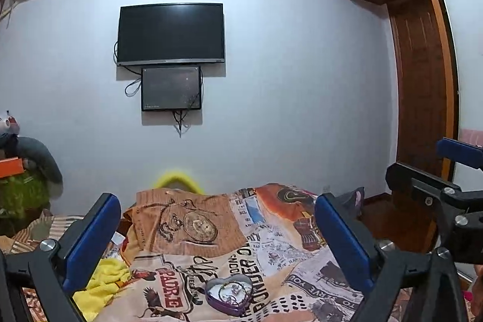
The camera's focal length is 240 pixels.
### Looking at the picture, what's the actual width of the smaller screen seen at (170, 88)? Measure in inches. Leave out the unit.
15.9

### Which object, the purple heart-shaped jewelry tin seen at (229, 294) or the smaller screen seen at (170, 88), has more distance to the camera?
smaller screen

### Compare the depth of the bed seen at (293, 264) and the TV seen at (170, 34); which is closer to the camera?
bed

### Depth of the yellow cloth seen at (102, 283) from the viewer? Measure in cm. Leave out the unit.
45.2

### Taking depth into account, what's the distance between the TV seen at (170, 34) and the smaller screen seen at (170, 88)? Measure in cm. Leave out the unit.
37.0

